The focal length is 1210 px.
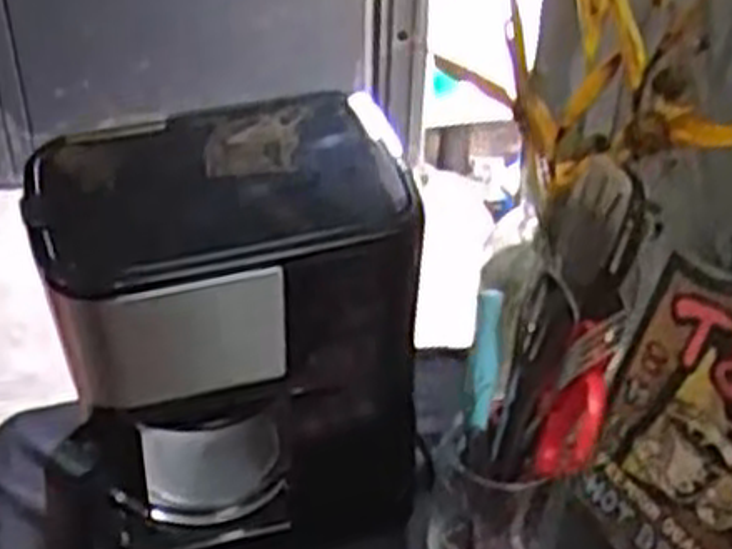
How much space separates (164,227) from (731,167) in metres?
0.352

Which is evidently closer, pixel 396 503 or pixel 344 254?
pixel 344 254

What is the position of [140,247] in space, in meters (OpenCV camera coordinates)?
(-0.110, -0.013, 0.589)

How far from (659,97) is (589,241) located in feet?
0.359

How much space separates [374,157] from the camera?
629 millimetres

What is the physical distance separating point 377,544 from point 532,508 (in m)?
0.120

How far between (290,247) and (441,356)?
291 millimetres

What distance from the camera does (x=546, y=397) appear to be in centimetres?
61.0

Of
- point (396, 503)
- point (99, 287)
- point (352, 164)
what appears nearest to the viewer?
point (99, 287)

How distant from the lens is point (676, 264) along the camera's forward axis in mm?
689

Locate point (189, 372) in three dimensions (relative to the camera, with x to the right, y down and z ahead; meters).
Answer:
(-0.091, 0.051, 0.620)

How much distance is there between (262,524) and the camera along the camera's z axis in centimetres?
72.1

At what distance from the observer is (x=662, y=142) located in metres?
0.585

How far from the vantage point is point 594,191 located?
1.963 feet

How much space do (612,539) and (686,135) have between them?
0.274 meters

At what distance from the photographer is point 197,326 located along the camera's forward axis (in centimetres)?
59.9

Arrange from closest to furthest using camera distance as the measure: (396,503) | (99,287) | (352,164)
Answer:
1. (99,287)
2. (352,164)
3. (396,503)

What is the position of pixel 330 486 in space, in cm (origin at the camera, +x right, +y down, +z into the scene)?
(-2.2, 13.5, 76.2)

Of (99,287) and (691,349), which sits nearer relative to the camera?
(99,287)

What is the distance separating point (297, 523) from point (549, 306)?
235 mm

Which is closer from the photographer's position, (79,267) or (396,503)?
(79,267)

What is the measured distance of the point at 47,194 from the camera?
0.617m

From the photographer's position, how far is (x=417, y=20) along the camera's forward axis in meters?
2.068
